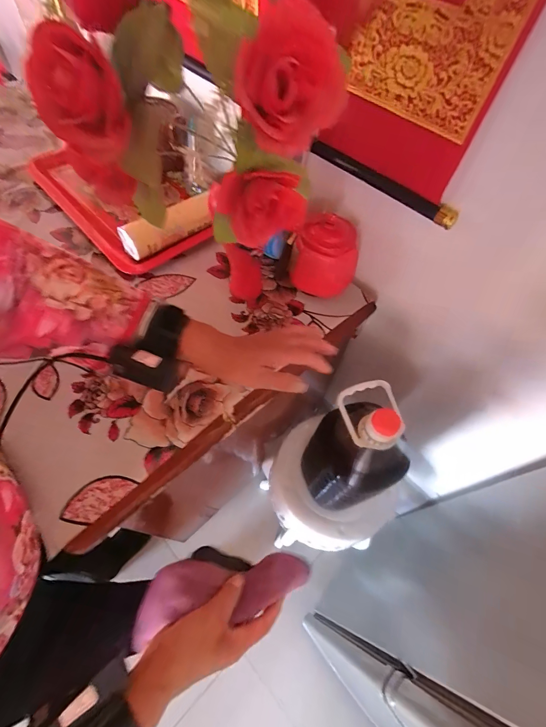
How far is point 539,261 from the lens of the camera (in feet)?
1.364

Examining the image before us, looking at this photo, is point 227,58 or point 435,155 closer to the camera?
point 227,58

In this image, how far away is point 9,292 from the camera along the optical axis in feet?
0.957

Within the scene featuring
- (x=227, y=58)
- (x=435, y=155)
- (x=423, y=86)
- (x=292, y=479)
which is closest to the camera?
(x=227, y=58)

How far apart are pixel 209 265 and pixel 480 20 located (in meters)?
0.466

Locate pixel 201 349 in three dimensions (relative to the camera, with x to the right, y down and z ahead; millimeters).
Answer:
(-77, -16, 355)

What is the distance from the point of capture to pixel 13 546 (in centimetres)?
34.1

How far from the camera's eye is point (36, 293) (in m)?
0.299

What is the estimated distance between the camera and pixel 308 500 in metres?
0.712

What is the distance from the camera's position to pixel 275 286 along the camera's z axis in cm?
60.3

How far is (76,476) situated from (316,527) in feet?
1.582

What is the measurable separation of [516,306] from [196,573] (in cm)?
53.9

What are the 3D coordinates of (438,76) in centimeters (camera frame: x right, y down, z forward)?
(17.5, -30.4, 34.8)

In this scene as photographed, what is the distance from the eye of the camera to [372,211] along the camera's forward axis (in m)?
0.520

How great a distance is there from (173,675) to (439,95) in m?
0.636

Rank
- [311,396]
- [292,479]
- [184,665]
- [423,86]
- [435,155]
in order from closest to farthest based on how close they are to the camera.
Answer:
[184,665]
[423,86]
[435,155]
[292,479]
[311,396]

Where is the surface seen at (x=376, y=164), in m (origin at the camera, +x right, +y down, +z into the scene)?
(0.150, -0.290, 0.478)

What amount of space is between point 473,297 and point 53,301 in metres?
0.542

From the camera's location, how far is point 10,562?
334 mm

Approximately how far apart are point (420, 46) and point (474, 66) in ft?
0.211

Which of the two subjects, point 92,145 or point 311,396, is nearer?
point 92,145

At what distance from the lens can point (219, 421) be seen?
45.7cm

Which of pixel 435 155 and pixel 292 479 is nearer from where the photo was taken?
pixel 435 155
